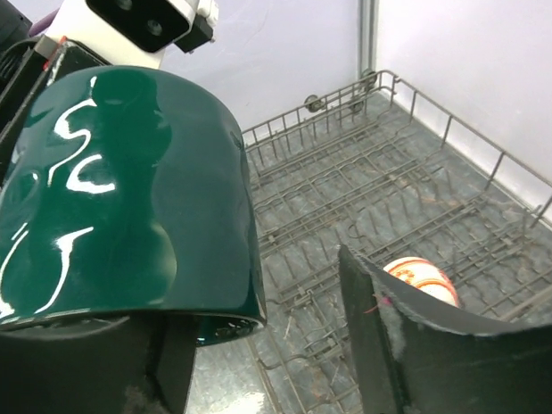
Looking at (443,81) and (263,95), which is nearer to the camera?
(443,81)

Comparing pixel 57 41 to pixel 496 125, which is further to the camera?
pixel 496 125

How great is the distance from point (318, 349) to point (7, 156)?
0.393 metres

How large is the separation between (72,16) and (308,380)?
42.4cm

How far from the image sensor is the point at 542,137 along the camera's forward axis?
478mm

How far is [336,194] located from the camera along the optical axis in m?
0.601

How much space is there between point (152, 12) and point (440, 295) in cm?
18.0

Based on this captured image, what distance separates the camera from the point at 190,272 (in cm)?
8.9

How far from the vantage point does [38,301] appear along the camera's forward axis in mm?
76

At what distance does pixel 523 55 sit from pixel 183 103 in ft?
1.716

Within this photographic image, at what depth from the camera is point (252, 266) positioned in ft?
0.358

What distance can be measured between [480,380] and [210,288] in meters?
0.063

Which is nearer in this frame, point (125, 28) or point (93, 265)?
point (93, 265)

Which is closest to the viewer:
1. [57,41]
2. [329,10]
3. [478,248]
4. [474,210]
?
[57,41]

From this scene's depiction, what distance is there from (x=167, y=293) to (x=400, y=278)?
0.073 meters

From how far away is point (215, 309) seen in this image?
0.090 metres

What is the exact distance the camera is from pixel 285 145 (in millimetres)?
697

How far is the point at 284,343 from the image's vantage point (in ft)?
1.513

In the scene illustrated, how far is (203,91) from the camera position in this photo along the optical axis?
127mm

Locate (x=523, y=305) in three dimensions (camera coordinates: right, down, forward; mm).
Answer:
(254, 101, 352)

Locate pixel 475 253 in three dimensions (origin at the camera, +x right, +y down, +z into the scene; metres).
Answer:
(0.283, 0.066, 0.488)

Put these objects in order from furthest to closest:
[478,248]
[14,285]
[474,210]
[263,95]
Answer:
[263,95]
[474,210]
[478,248]
[14,285]

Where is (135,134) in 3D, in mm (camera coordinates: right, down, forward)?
(-39, -20, 98)
